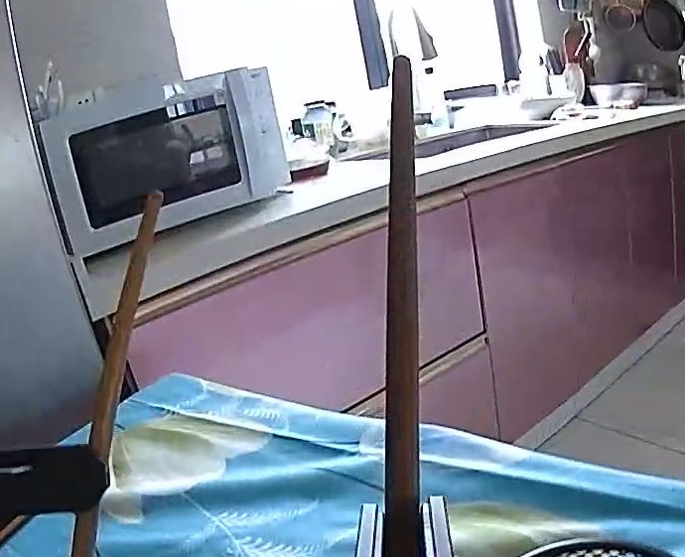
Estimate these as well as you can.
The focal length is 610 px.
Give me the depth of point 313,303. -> 40.1 inches
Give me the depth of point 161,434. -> 21.5 inches
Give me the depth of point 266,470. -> 17.9 inches
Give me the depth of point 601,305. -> 64.3 inches
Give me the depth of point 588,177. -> 59.3 inches
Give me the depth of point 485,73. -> 91.0 inches
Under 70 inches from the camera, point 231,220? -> yes
